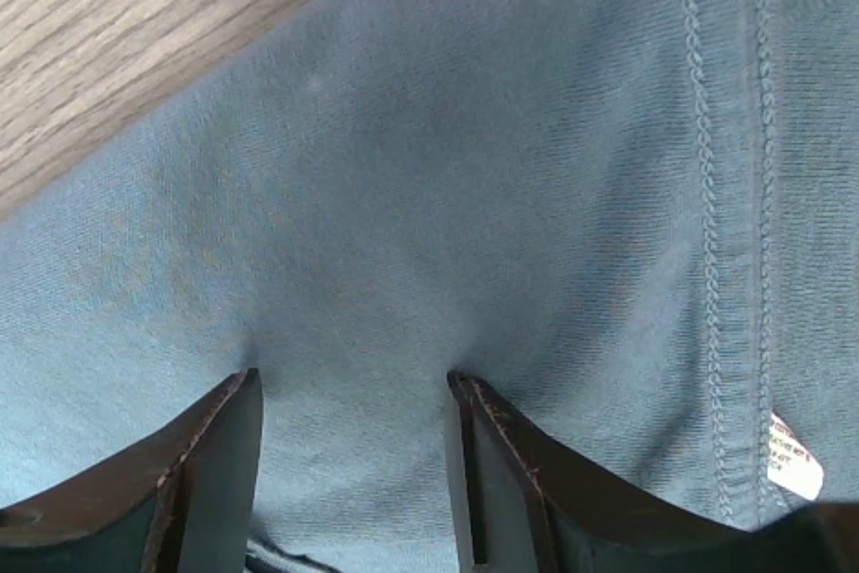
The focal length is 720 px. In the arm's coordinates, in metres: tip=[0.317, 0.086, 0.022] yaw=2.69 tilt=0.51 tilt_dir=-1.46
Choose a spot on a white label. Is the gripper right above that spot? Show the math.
White label: pixel (793, 467)
Spot straight below the gripper: (363, 379)
Error right in the image ≈ 0.086 m
Error up in the image ≈ -0.006 m
Image right, in the arm's axes = (cos(yaw), sin(yaw)) = (cos(2.69), sin(2.69)) = (-0.900, 0.436)
Image up, in the arm's axes = (-sin(yaw), cos(yaw)) = (-0.436, -0.900)
Move = error right × image right + error up × image up = 0.086 × (-0.900, 0.436) + (-0.006) × (-0.436, -0.900) = (-0.075, 0.043) m
New position = tip + move = (0.317, 0.086) + (-0.075, 0.043) = (0.242, 0.129) m
Distance to move = √((-0.075)² + 0.043²) = 0.086 m
Lined up (within 0.02 m)? 0.086 ≥ 0.02, so no
